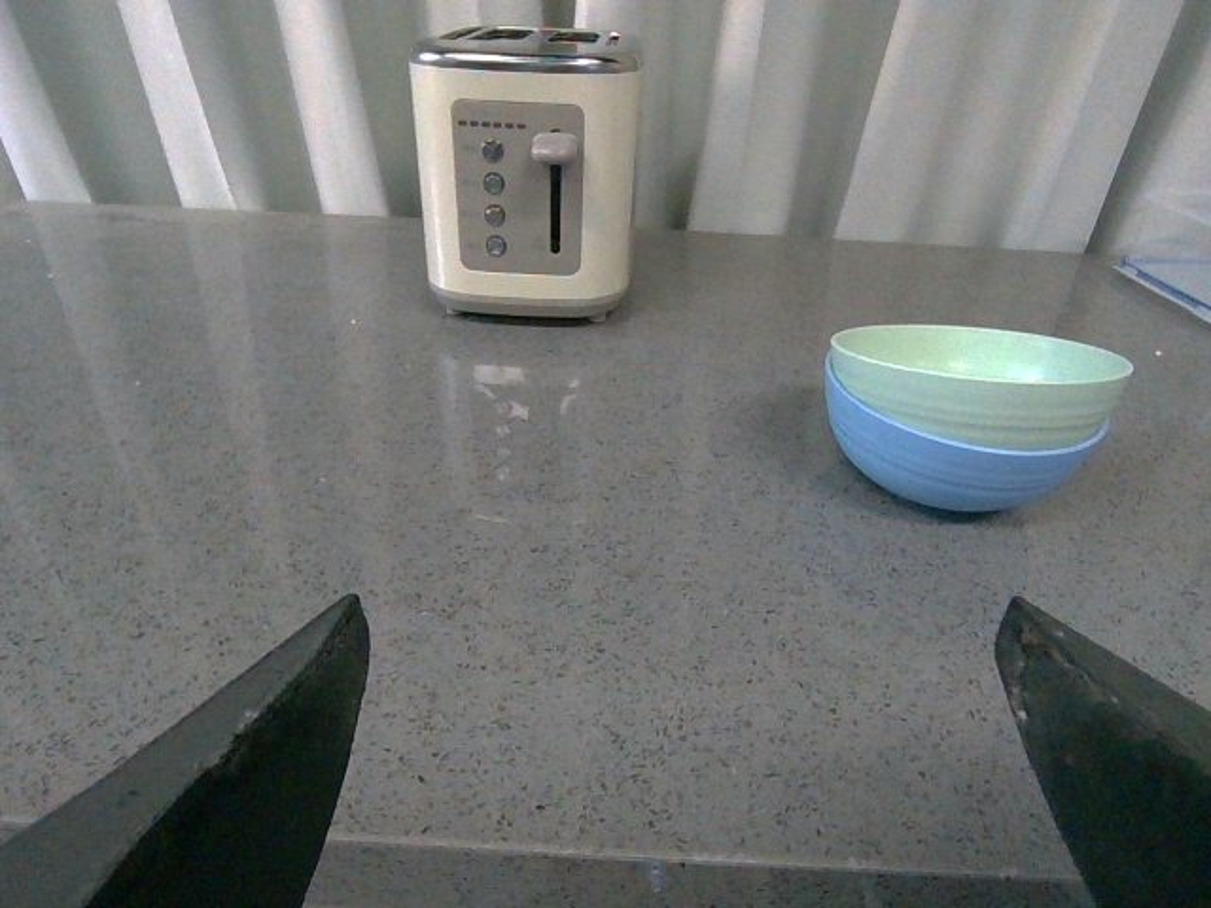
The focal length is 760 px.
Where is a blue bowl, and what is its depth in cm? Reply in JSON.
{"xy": [931, 471], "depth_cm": 34.1}
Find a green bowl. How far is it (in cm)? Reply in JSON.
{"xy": [977, 386], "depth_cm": 31.2}
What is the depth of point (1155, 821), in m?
0.075
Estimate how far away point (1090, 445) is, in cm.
34.0
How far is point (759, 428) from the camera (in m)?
0.443
